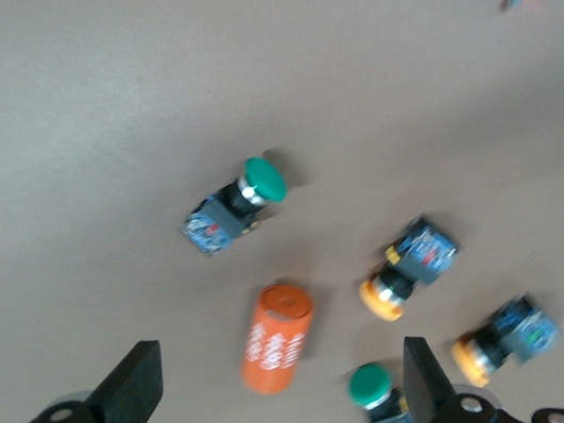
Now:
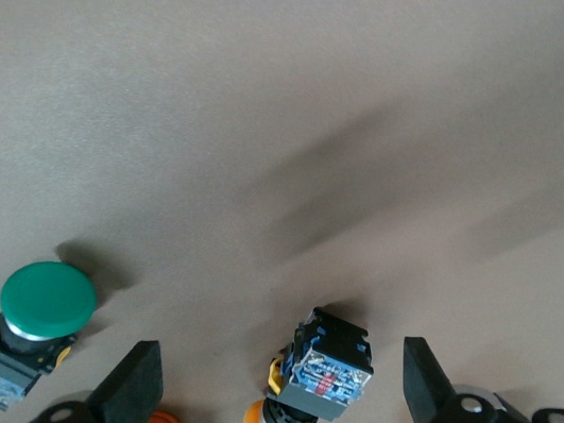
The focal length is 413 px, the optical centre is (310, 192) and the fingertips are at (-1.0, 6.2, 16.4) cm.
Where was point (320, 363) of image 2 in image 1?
[428, 242]
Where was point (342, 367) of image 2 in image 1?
[441, 247]
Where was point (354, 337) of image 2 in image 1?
[447, 232]
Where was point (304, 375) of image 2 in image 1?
[416, 251]
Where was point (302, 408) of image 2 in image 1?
[409, 275]
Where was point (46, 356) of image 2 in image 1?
[249, 220]
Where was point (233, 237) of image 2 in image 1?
[380, 158]
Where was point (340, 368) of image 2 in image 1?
[440, 247]
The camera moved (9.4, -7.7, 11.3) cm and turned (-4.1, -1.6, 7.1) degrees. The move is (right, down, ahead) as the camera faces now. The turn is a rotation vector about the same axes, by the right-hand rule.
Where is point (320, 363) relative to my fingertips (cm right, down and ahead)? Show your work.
Match in image 1: (428, 242)
Lens distortion: small
Corrected for the turn = (428, 242) rotated by (4.1, 1.6, -7.1) degrees = (443, 197)
Disparity in y = 197 - 363 = -166 px
Pixels from centre = 197 - 192 = 5 px
Depth = (focal length * move down - pixels from centre * move ahead) / disparity = (413 * (-7.7) - 5 * 11.3) / (-166) = (-3180.1 - 56.5) / (-166) = -3236.6 / (-166) = 19.5 cm
Right of the camera = (x - centre x) * depth / focal length = (320 - 310) * 19.5 / 413 = 0.5 cm
Down from the camera = (y - centre y) * depth / focal length = (363 - 192) * 19.5 / 413 = 8.1 cm
From the fingertips = (right, down, depth) - fingertips = (0.5, 8.1, 19.5) - (-1.0, 6.2, 16.4) = (1.5, 1.9, 3.1) cm
Would the fingertips close on that exact spot? no
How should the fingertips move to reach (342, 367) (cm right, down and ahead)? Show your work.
Match in image 1: (441, 247)
Lens distortion: small
Corrected for the turn = (441, 247) rotated by (4.1, 1.6, -7.1) degrees = (457, 200)
Disparity in y = 200 - 367 = -167 px
Pixels from centre = 200 - 192 = 8 px
Depth = (focal length * move down - pixels from centre * move ahead) / disparity = (413 * (-7.7) - 8 * 11.3) / (-167) = (-3180.1 - 90.4) / (-167) = -3270.5 / (-167) = 19.6 cm
Right of the camera = (x - centre x) * depth / focal length = (342 - 310) * 19.6 / 413 = 1.5 cm
Down from the camera = (y - centre y) * depth / focal length = (367 - 192) * 19.6 / 413 = 8.3 cm
From the fingertips = (right, down, depth) - fingertips = (1.5, 8.3, 19.6) - (-1.0, 6.2, 16.4) = (2.5, 2.1, 3.2) cm
Would the fingertips close on that exact spot? no
